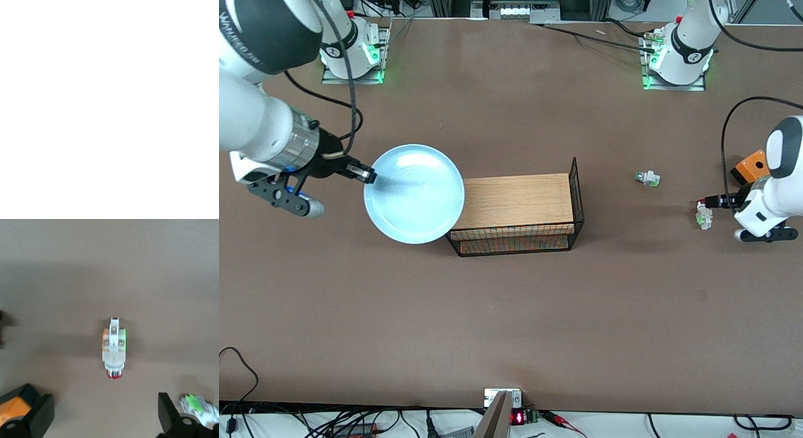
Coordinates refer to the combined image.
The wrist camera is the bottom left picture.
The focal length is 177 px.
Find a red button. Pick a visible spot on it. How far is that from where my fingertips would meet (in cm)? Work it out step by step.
Where the fingertips would meet: pixel (107, 397), depth ≈ 16.4 cm
Red button: pixel (114, 349), depth ≈ 22.3 cm
Ahead = object depth − fingertip depth = 22.3 − 16.4 = 5.9 cm
Right of the fingertips ≈ 0.6 cm
Down from the fingertips ≈ -3.9 cm
Straight-line distance = √(ahead² + right² + down²) = √(5.9² + 0.6² + (-3.9)²) = 7.1 cm
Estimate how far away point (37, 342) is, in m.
0.261
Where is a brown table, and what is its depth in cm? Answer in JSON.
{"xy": [176, 287], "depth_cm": 22.6}
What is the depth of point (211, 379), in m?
0.283
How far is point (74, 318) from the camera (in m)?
0.245
